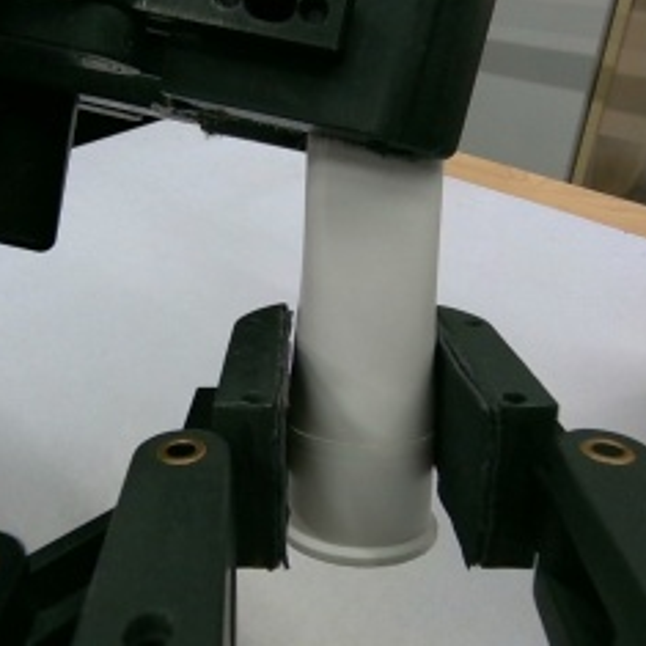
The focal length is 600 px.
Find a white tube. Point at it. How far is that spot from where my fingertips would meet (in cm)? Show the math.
Where the fingertips would meet: pixel (351, 350), depth ≈ 11.2 cm
White tube: pixel (364, 364), depth ≈ 8.1 cm
Forward = object depth - fingertip depth = 8.1 - 11.2 = -3.1 cm
Right of the fingertips ≈ -0.1 cm
Down from the fingertips ≈ 0.0 cm
Distance = √(forward² + right² + down²) = √((-3.1)² + (-0.1)² + 0.0²) = 3.1 cm
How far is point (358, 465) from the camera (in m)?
0.080
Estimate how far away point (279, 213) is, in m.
0.407
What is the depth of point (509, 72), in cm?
143.6
